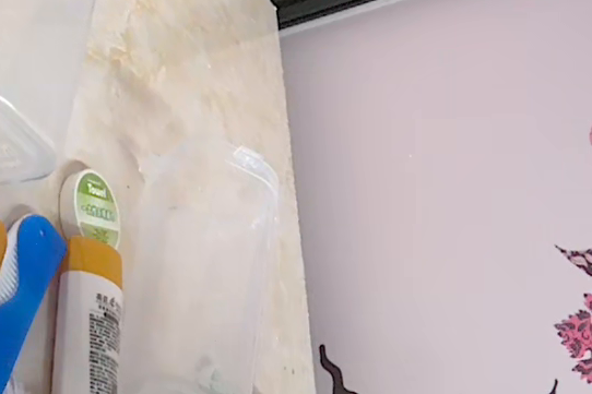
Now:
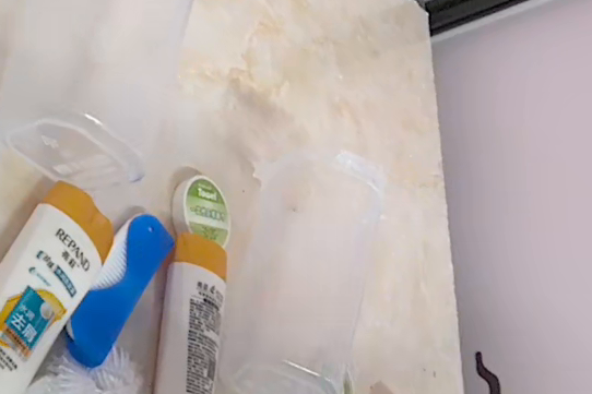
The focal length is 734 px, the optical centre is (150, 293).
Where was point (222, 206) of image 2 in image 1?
[111, 205]
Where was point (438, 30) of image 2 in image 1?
[285, 25]
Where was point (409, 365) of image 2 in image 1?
[273, 364]
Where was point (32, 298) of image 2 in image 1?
out of view
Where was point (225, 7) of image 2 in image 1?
out of view
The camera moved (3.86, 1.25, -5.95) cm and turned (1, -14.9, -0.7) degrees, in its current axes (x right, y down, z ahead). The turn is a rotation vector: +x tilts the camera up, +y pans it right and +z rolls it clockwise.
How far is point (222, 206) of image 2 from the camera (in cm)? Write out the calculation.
In image 1: (111, 205)
Lens distortion: small
Corrected for the turn = (111, 205) rotated by (-1, 14.9, 0.7) degrees = (305, 217)
Disparity in x = 305 − 222 = 83 px
Pixels from centre = 305 − 150 = 155 px
Depth = (focal length × move right − pixels from centre × move ahead) ÷ disparity = (734 × 3.86 − 155 × (-5.95)) ÷ 83 = (2833.24 − (-922.25)) ÷ 83 = 3755.49 ÷ 83 = 45.2 cm
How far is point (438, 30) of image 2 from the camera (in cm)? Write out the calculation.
In image 1: (285, 25)
Lens distortion: small, but non-square pixels can throw off triangulation
Estimated depth ≈ 87.9 cm
